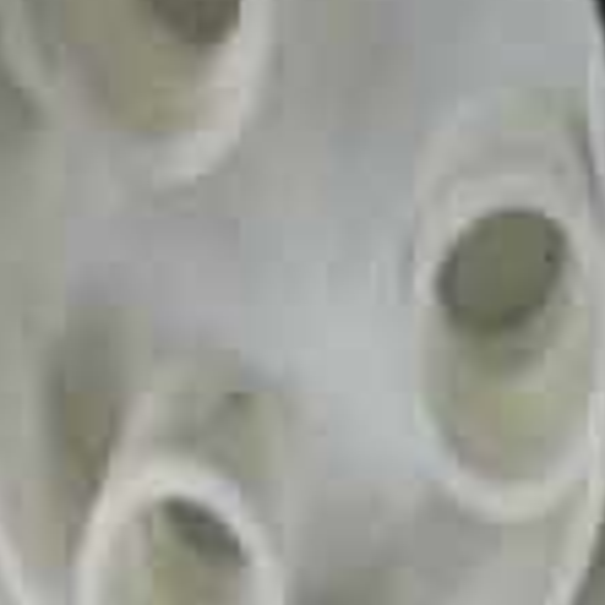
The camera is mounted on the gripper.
The seat disc at [269, 215] is at a depth of 139 millimeters.
Seen from the camera, the spot at pixel [188, 62] lies at a depth of 131 millimeters.
In this photo, of the spot at pixel [487, 51] and the spot at pixel [318, 460], the one closer to the camera is the spot at pixel [487, 51].
Comparing the spot at pixel [182, 525] and the spot at pixel [73, 95], the more distant object is the spot at pixel [182, 525].
The distance from the seat disc at [269, 215] to the spot at pixel [188, 62] is 19 millimeters.
Judging by eye, the spot at pixel [182, 362] is 148 millimeters from the camera.
The spot at pixel [95, 324] lies at roughly 150 millimeters from the camera.
